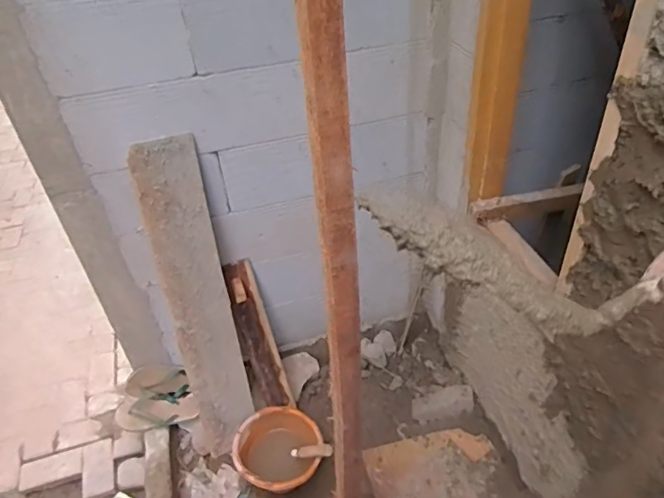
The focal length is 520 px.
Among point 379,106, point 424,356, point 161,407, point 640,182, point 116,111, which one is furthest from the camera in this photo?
point 424,356

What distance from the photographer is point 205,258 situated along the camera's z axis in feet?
4.669

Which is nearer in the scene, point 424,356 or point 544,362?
point 544,362

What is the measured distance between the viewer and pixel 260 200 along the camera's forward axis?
154.6cm

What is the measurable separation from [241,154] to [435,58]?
58.5 centimetres

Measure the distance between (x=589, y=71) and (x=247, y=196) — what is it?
3.558ft

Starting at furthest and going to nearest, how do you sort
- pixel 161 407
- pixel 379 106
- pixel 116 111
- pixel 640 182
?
pixel 161 407 > pixel 379 106 > pixel 116 111 > pixel 640 182

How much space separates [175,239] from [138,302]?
314 mm

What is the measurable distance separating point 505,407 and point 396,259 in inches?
25.29

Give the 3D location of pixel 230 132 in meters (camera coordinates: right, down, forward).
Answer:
(-0.268, -0.306, 1.382)

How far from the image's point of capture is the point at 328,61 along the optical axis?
0.514 meters

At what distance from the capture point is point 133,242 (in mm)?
1487

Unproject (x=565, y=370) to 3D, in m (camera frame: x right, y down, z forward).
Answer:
(0.512, 0.267, 1.148)

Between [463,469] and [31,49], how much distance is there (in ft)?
5.054

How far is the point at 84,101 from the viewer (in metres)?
1.216

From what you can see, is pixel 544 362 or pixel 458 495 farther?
pixel 458 495

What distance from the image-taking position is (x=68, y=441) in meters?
1.907

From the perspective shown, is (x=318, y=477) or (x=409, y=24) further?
(x=318, y=477)

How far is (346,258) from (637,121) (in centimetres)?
50.7

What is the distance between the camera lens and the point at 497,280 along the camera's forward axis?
0.910ft

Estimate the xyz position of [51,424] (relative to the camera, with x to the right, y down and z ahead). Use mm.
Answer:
(-1040, 653, 1945)

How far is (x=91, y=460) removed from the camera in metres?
1.866

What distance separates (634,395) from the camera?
3.064 ft
